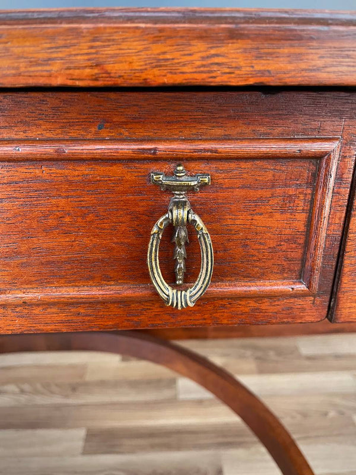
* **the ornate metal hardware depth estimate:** 13in
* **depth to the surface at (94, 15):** 12in
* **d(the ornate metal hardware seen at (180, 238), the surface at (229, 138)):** 2in
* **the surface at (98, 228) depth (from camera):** 13in
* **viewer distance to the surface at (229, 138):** 12in
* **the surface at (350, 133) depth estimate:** 12in
